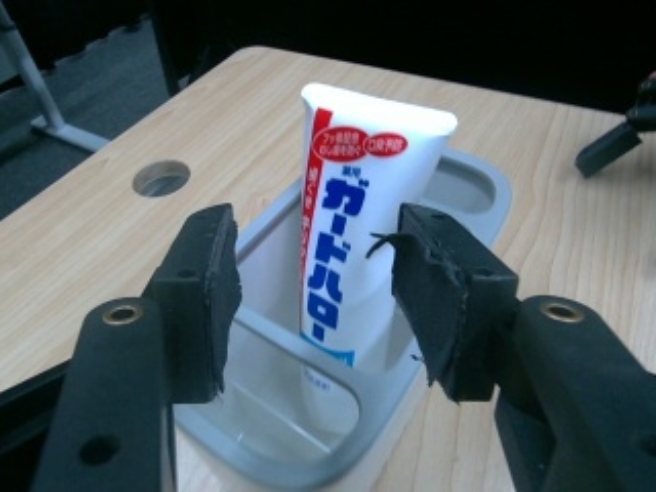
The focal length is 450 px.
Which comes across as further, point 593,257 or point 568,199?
point 568,199

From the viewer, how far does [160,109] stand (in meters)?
0.44

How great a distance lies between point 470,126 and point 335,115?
0.30 metres

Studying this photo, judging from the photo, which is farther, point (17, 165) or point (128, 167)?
point (17, 165)

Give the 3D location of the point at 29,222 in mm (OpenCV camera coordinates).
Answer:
(-238, -19, 333)

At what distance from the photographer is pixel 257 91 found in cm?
45.9

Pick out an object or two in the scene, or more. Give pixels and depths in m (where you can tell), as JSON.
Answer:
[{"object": "white toothpaste tube", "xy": [353, 216], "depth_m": 0.153}, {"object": "grey plastic bin", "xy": [292, 408]}]

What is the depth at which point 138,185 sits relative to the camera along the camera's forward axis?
0.36 meters

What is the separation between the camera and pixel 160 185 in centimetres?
36.3

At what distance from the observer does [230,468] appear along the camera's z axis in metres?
0.11

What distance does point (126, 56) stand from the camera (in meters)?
2.07

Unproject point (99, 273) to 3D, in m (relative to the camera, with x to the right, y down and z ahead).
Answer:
(-0.160, 0.019, 0.297)

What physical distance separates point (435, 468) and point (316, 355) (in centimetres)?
12.4

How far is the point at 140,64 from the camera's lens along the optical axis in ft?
6.60

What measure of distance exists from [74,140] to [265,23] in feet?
3.38

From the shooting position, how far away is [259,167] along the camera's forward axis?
373 mm

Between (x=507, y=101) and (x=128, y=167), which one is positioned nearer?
(x=128, y=167)

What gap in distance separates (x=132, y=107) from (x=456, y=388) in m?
1.95
